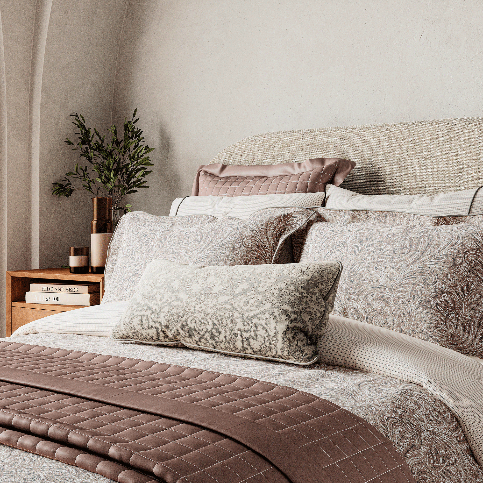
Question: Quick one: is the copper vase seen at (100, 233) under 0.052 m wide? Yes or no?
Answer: No

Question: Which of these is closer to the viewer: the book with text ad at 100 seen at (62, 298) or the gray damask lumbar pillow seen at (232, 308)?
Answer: The gray damask lumbar pillow, by the look of it.

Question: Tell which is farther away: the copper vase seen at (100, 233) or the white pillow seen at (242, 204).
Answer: That's the copper vase.

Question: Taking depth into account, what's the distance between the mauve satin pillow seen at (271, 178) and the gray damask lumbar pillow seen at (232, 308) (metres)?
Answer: 0.99 m

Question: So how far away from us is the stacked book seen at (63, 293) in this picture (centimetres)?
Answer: Approximately 335 cm.

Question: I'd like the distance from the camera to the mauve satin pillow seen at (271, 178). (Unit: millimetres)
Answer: It's about 3105 mm away.

